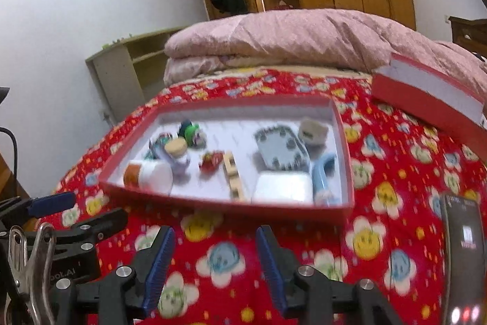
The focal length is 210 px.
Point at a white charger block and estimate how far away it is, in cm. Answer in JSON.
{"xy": [282, 188], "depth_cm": 17.8}
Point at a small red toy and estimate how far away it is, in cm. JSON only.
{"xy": [211, 160], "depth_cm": 23.5}
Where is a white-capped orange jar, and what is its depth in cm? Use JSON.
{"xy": [147, 175], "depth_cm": 20.7}
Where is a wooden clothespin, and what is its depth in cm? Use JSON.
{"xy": [234, 175], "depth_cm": 21.9}
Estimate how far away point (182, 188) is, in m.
0.24
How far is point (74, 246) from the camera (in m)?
0.09
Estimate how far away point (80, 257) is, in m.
0.09
